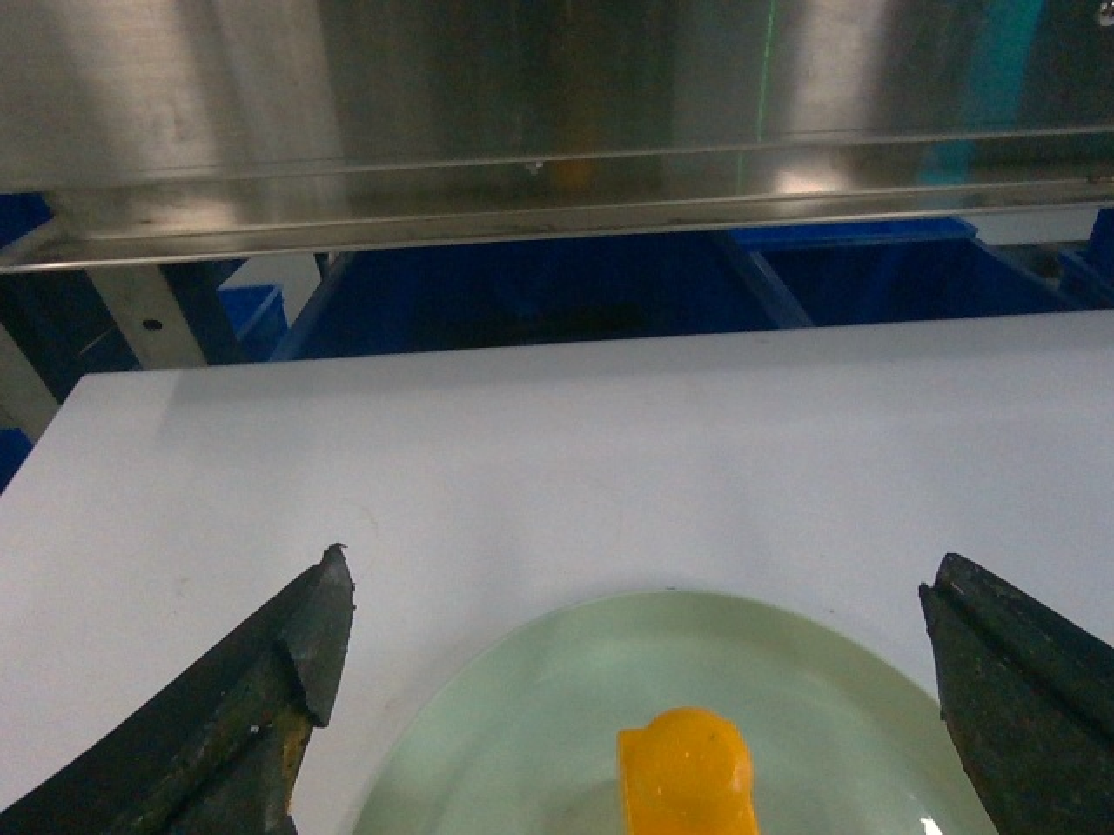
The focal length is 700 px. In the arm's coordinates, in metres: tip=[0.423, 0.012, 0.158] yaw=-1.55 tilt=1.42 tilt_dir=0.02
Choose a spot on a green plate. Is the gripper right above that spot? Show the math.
Green plate: pixel (509, 755)
Going straight down, the gripper lands at: (628, 808)
Offset right in the picture ≈ -0.031 m
Offset up in the picture ≈ 0.035 m
Picture right, in the arm's axes = (cos(yaw), sin(yaw)) = (cos(-1.55), sin(-1.55)) = (0.021, -1.000)
Picture up, in the arm's axes = (-sin(yaw), cos(yaw)) = (1.000, 0.021)
Move = offset right × picture right + offset up × picture up = -0.031 × (0.021, -1.000) + 0.035 × (1.000, 0.021) = (0.034, 0.032) m
Goal = tip + move = (0.423, 0.012) + (0.034, 0.032) = (0.457, 0.044) m
Distance to move = √(0.034² + 0.032²) = 0.047 m
Lined up (within 0.02 m)? 0.047 ≥ 0.02, so no
